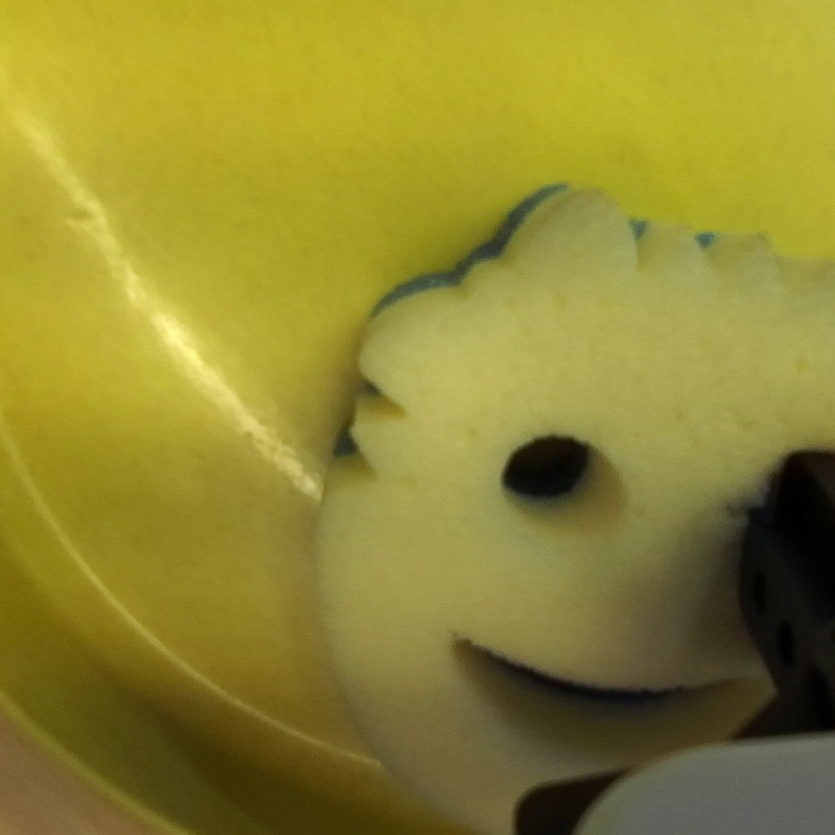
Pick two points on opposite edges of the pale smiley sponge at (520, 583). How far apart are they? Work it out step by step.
Physical size: about 10.3 cm
Edge pixels: (396, 778), (744, 235)
Apparent size = sqrt((744 - 396)^2 + (778 - 235)^2) = 645 px
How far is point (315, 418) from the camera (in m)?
0.18
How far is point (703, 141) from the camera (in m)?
0.17
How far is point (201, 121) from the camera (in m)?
0.16
